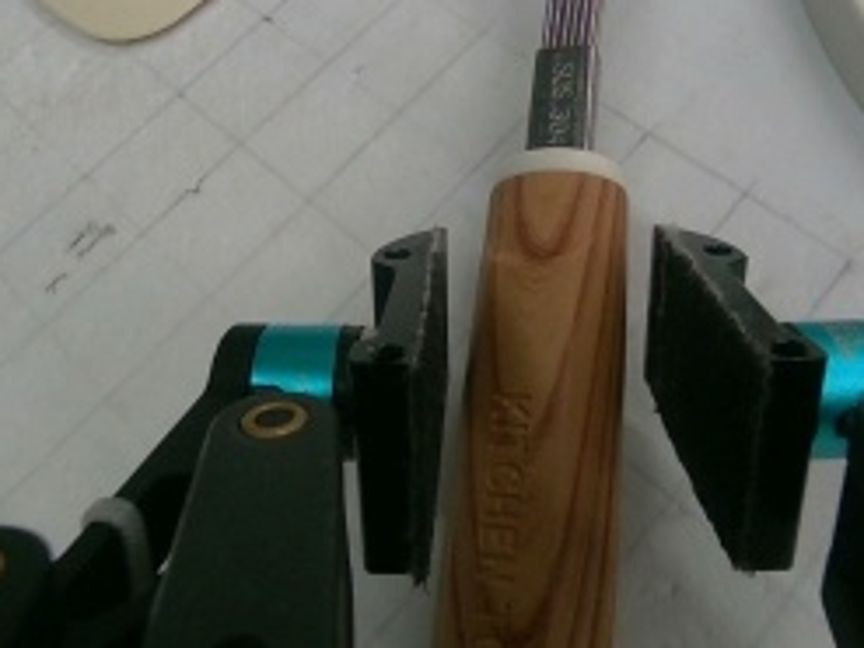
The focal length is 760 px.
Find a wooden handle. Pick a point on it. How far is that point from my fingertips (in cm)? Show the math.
Where the fingertips would meet: pixel (533, 309), depth ≈ 11.2 cm
Wooden handle: pixel (526, 607), depth ≈ 7.5 cm
Forward = object depth - fingertip depth = 7.5 - 11.2 = -3.7 cm
Right of the fingertips ≈ -0.4 cm
Down from the fingertips ≈ 2.7 cm
Distance = sqrt(forward^2 + right^2 + down^2) = sqrt((-3.7)^2 + (-0.4)^2 + 2.7^2) = 4.6 cm
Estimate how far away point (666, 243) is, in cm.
9.1
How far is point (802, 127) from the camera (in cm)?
13.2
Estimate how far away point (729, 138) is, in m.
0.13
